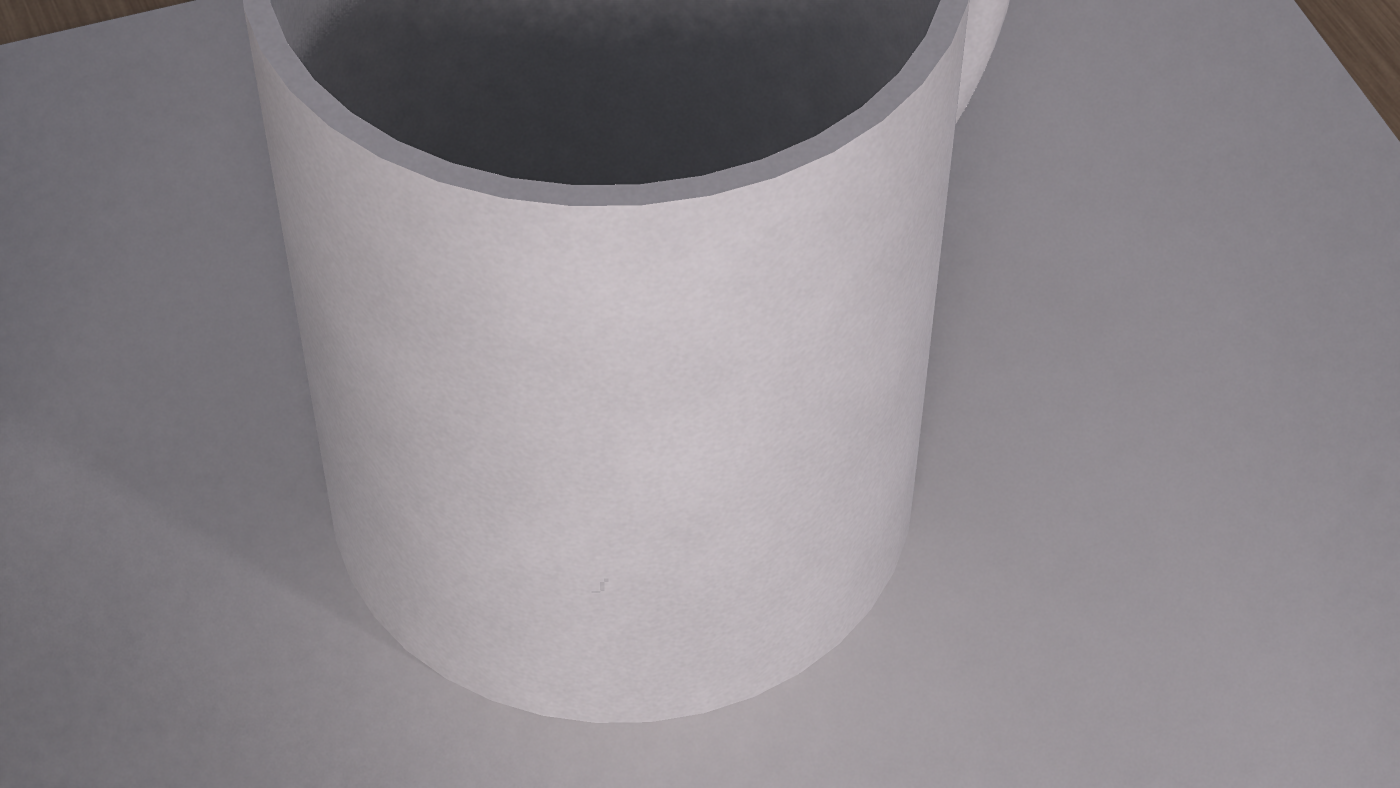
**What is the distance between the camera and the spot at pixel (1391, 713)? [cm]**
34.6

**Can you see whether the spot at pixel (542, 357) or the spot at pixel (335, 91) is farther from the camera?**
spot at pixel (335, 91)

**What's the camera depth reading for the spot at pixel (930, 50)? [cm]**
28.3

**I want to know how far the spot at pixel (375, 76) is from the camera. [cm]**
34.0

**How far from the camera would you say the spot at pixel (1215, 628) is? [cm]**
35.5

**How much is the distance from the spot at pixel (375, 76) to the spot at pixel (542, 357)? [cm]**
6.9

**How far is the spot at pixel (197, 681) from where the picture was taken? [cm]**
34.8

